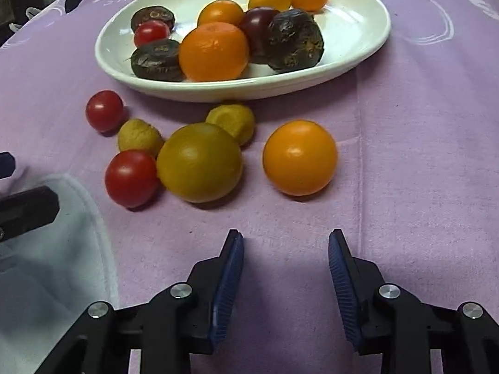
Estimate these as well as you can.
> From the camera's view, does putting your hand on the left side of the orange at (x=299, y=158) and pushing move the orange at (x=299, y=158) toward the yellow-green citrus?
No
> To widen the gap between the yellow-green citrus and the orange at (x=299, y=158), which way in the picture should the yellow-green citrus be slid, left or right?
Left
